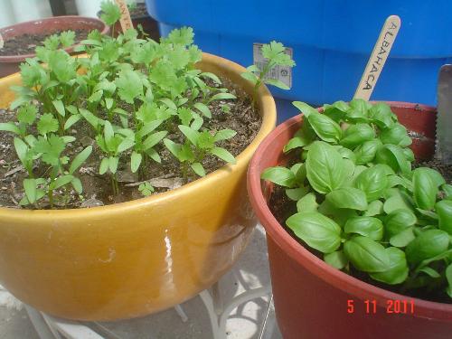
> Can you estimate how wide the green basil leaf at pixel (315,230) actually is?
2.0 cm
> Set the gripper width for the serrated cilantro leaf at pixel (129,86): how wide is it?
2.5 cm
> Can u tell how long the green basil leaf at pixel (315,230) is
3.5 cm
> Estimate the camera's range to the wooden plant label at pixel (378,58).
48.7 cm
